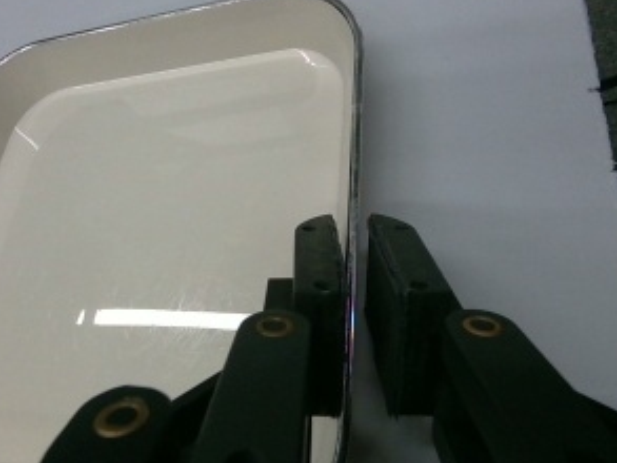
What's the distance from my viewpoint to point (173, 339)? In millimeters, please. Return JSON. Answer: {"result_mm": 123}
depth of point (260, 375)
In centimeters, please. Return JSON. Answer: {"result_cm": 5.8}
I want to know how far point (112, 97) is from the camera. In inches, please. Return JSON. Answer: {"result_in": 6.6}
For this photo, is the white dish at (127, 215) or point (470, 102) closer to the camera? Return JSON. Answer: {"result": "point (470, 102)"}
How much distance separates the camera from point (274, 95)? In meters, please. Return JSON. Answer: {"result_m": 0.144}
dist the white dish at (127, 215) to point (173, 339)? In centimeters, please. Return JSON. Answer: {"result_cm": 4.6}
